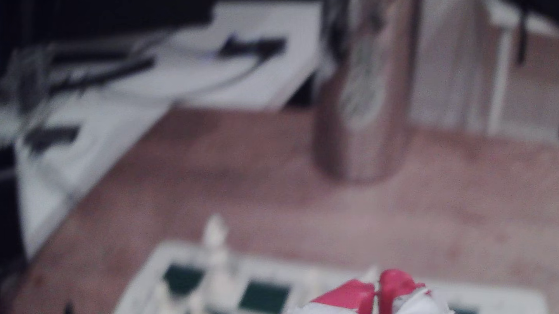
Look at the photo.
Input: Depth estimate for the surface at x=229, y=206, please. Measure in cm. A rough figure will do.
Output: 41 centimeters
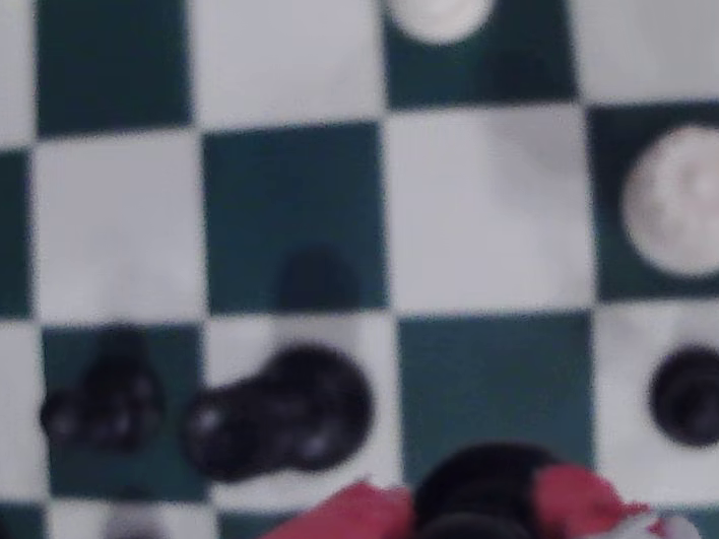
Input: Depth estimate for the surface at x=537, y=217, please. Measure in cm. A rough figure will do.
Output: 23 centimeters
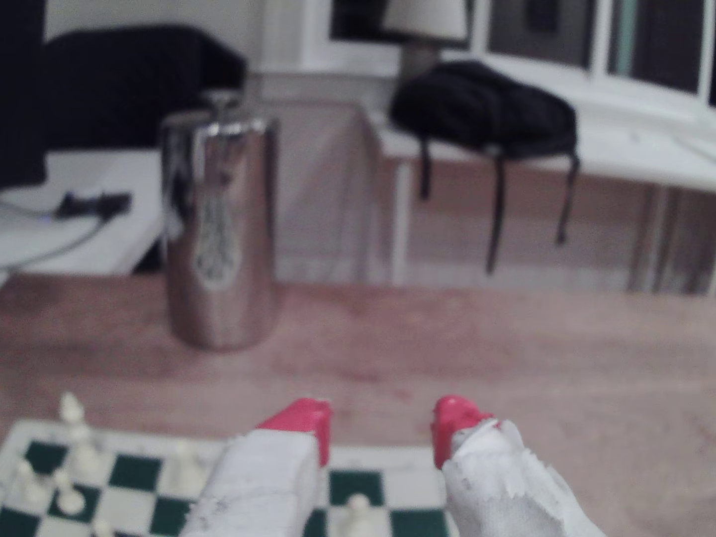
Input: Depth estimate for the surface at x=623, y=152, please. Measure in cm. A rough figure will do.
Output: 134 centimeters
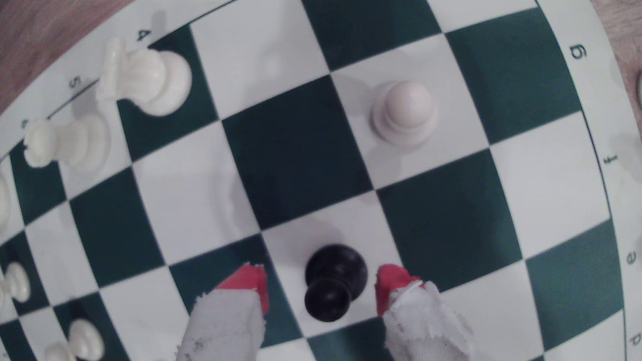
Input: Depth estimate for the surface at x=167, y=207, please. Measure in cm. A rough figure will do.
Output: 14 centimeters
